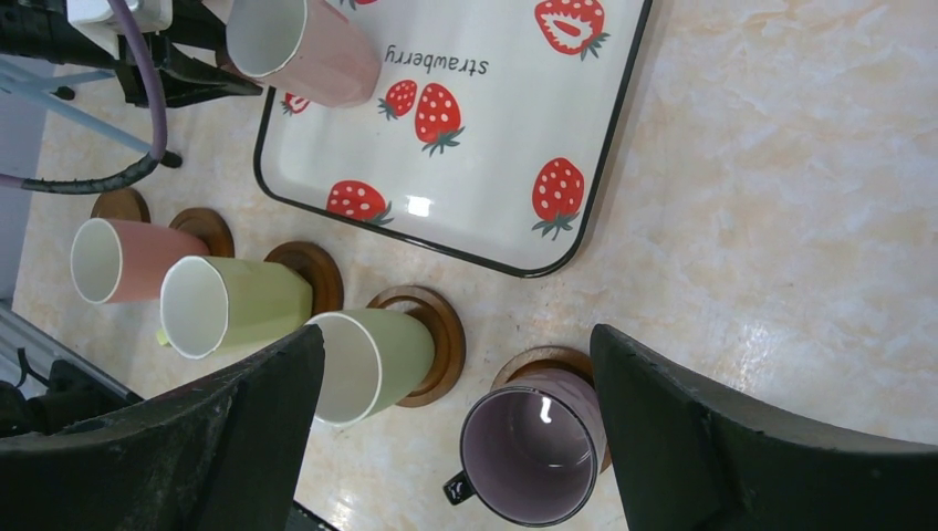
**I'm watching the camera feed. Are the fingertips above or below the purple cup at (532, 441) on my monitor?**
In the photo, the fingertips are above the purple cup at (532, 441).

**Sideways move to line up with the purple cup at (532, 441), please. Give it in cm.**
Maybe 5 centimetres to the right.

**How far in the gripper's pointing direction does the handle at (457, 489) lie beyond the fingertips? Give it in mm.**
17 millimetres or so.

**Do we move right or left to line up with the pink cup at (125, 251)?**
That's left.

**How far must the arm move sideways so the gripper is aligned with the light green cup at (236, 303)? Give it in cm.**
About 18 centimetres to the left, I think.

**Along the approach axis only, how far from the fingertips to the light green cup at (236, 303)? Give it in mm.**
The light green cup at (236, 303): 141 millimetres.

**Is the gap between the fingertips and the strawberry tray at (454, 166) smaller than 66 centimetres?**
Yep.

